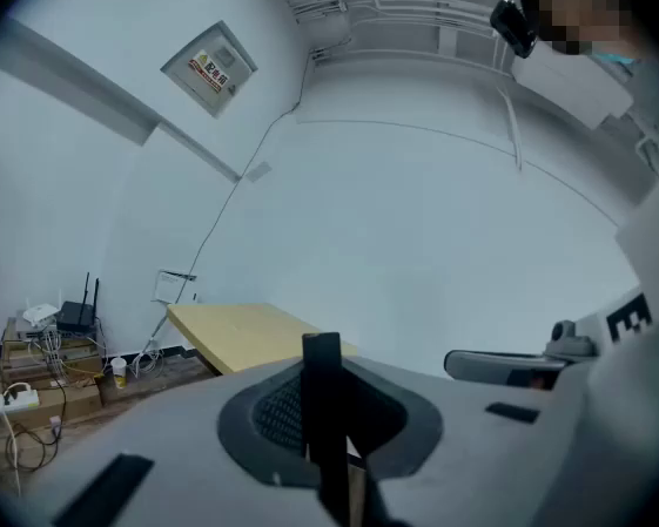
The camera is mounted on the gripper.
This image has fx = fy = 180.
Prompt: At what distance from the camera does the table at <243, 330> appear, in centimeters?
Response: 55.7 cm.

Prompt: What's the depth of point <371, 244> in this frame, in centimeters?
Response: 91.5 cm.

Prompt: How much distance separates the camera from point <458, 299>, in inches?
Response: 29.6 in.

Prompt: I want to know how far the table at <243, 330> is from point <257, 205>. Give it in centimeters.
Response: 91.6 cm.

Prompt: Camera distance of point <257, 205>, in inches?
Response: 46.1 in.

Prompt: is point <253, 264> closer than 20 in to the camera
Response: No.

